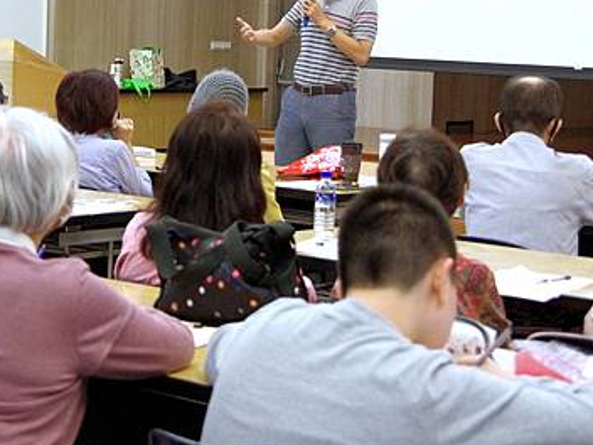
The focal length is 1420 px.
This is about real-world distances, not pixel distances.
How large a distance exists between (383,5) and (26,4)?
2.91 meters

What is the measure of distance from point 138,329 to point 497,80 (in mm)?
9644

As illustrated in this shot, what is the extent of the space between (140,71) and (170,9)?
0.86 metres

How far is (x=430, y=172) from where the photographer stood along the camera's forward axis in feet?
10.8

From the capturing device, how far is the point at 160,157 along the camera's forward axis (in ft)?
22.3

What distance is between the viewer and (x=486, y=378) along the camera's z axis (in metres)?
1.92

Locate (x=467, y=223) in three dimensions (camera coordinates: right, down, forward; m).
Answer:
(0.59, 0.00, 4.90)

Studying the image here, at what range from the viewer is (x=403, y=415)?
1.91 metres

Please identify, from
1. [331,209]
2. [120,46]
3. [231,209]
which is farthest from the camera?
[120,46]

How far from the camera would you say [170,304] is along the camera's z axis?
9.50ft

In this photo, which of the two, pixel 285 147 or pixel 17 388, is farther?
pixel 285 147

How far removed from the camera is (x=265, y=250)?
2787 mm

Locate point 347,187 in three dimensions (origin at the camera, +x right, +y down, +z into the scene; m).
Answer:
(0.20, -0.14, 5.67)

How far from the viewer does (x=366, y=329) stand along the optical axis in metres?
1.98

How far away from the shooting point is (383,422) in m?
1.92

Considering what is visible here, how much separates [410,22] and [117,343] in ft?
22.7

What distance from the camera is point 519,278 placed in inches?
146

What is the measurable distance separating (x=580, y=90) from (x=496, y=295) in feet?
32.5

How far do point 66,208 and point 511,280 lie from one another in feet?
5.14

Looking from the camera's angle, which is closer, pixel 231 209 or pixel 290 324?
pixel 290 324

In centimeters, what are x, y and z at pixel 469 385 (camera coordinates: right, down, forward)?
(23, 22, 191)

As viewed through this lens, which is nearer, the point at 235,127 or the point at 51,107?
the point at 235,127

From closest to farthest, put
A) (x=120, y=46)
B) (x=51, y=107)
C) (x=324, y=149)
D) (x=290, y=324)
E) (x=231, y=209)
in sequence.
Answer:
(x=290, y=324), (x=231, y=209), (x=324, y=149), (x=51, y=107), (x=120, y=46)
